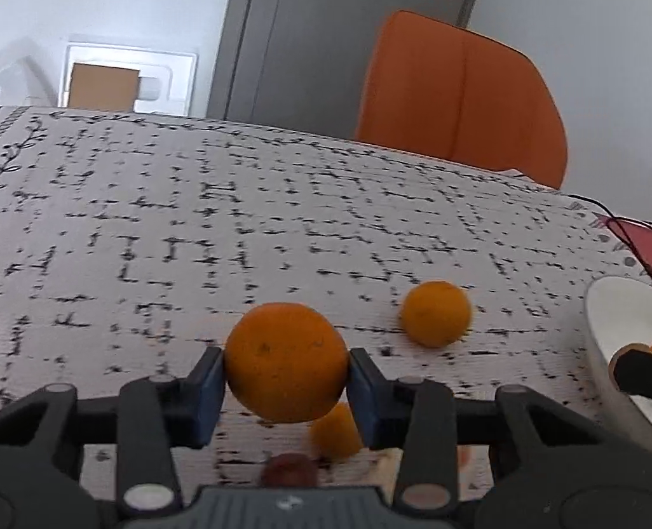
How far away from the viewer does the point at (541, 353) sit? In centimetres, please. It's about 27.7 centimetres away.
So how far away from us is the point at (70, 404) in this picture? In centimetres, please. About 8.1 centimetres from the camera.
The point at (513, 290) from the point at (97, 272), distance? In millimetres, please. I get 277 millimetres.
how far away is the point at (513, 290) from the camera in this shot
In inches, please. About 13.0 inches.
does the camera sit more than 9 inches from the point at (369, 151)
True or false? True
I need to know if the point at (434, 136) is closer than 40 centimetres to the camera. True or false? False
